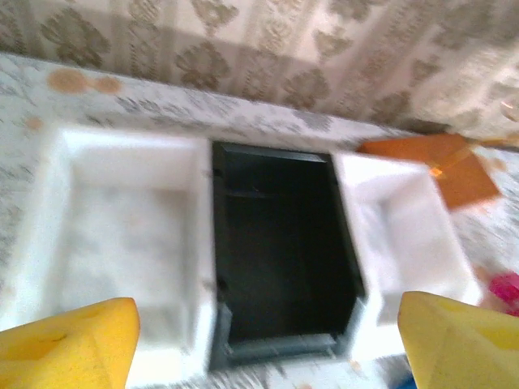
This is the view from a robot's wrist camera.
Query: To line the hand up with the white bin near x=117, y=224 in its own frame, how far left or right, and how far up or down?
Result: Left: 13.4 centimeters; down: 7.8 centimeters.
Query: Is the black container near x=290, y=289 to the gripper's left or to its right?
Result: Right.
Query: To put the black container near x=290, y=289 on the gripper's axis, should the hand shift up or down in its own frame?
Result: Down.
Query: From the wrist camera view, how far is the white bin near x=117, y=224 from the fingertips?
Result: 23.5 centimeters.
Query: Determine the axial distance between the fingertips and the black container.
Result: 16.8 centimeters.
